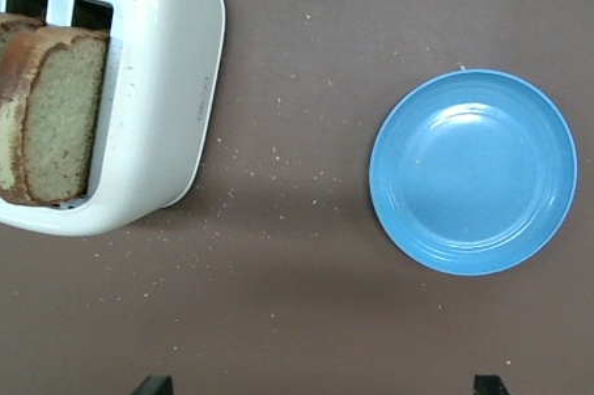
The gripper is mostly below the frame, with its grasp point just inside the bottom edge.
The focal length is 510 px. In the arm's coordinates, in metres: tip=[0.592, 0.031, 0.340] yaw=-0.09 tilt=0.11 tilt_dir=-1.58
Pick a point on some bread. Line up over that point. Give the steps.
Bread: pixel (46, 93)
Where the gripper would land: (344, 189)
Offset right in the picture ≈ -0.157 m
Offset up in the picture ≈ 0.096 m
Picture right, in the arm's axes = (cos(yaw), sin(yaw)) = (cos(-0.09), sin(-0.09)) = (0.996, -0.090)
Picture up, in the arm's axes = (-sin(yaw), cos(yaw)) = (0.090, 0.996)
Move = offset right × picture right + offset up × picture up = -0.157 × (0.996, -0.090) + 0.096 × (0.090, 0.996) = (-0.148, 0.110) m
Goal = tip + move = (0.592, 0.031) + (-0.148, 0.110) = (0.444, 0.141) m
Length of the move = √((-0.148)² + 0.110²) = 0.184 m
Lined up before moving (within 0.02 m)? 0.184 ≥ 0.02, so no
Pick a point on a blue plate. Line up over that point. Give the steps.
Blue plate: pixel (474, 158)
Where the gripper would land: (344, 189)
Offset right in the picture ≈ 0.128 m
Offset up in the picture ≈ 0.029 m
Picture right, in the arm's axes = (cos(yaw), sin(yaw)) = (cos(-0.09), sin(-0.09)) = (0.996, -0.090)
Picture up, in the arm's axes = (-sin(yaw), cos(yaw)) = (0.090, 0.996)
Move = offset right × picture right + offset up × picture up = 0.128 × (0.996, -0.090) + 0.029 × (0.090, 0.996) = (0.130, 0.017) m
Goal = tip + move = (0.592, 0.031) + (0.130, 0.017) = (0.722, 0.048) m
Length of the move = √(0.130² + 0.017²) = 0.131 m
Lined up before moving (within 0.02 m)? 0.131 ≥ 0.02, so no
